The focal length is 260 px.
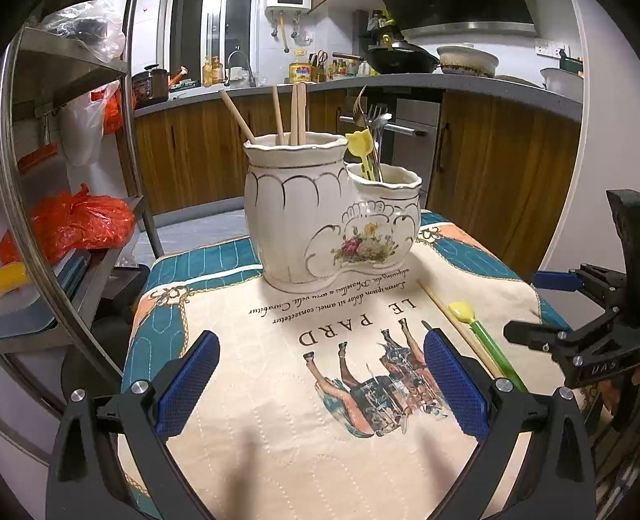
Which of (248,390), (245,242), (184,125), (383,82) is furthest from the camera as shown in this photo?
(184,125)

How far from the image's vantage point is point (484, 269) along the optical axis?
0.268m

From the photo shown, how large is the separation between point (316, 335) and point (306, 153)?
135 mm

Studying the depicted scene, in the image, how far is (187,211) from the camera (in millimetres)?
1450

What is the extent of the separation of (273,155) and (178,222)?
157.9 centimetres

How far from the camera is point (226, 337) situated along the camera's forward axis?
18.8 centimetres

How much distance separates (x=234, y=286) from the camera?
0.238 metres

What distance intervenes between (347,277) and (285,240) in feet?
0.290

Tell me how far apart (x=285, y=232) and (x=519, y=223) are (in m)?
0.541

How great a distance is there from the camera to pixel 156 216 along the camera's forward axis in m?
1.373

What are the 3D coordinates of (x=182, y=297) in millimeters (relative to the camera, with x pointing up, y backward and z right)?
(-36, -221, -134)

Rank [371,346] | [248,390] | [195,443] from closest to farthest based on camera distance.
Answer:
[195,443] → [248,390] → [371,346]

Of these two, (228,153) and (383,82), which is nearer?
(383,82)

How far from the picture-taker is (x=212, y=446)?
11.4 cm

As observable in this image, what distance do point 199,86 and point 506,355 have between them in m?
2.220

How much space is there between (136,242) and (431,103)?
1.652m

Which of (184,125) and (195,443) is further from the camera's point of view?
(184,125)

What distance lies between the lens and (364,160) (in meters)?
0.225

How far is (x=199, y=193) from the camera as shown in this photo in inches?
56.01

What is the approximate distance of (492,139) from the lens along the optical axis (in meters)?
0.448

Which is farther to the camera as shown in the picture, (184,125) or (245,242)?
(184,125)

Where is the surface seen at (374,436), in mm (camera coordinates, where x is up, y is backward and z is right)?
(-107, -126, 33)

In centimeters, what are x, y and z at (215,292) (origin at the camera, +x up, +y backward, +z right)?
(-3.1, -23.0, -10.1)
